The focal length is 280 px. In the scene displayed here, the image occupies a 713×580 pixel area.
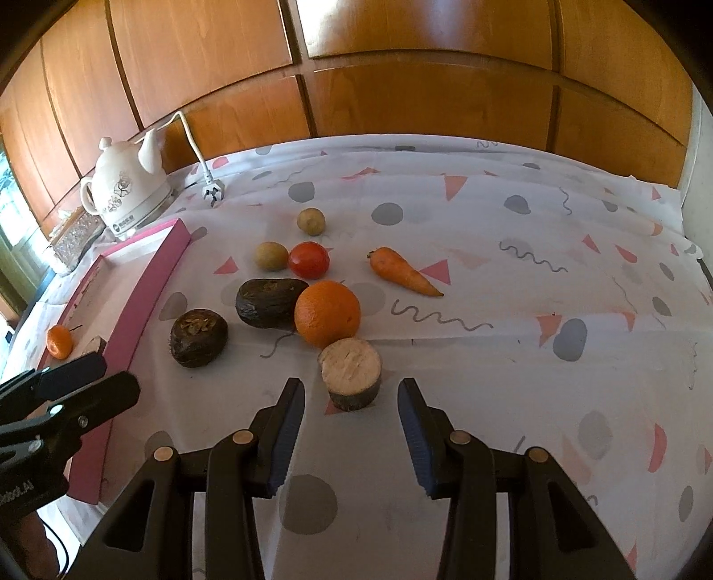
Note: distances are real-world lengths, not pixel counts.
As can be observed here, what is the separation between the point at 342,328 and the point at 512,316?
11.5 centimetres

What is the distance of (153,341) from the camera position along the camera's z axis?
0.183 meters

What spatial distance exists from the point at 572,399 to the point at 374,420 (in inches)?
4.77

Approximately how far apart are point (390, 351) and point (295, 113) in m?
0.399

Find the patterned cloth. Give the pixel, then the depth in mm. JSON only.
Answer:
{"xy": [535, 357], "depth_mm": 139}

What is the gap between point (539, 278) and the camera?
18.0 centimetres

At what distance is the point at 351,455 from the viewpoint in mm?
123

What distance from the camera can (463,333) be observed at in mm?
159

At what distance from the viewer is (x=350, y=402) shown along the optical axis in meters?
0.130

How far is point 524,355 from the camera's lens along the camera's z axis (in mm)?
141

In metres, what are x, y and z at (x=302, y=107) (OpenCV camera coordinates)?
(-0.074, -0.316, 0.337)

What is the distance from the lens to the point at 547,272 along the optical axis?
18.2 cm

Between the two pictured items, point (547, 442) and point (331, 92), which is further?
point (331, 92)

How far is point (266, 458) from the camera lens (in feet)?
0.222

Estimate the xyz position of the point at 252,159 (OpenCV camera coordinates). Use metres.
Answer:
(-0.158, -0.244, 0.377)

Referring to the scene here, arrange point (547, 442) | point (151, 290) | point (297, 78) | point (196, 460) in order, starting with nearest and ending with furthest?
point (196, 460), point (547, 442), point (151, 290), point (297, 78)

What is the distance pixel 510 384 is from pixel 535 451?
7.8 centimetres

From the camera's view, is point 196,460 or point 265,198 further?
point 265,198
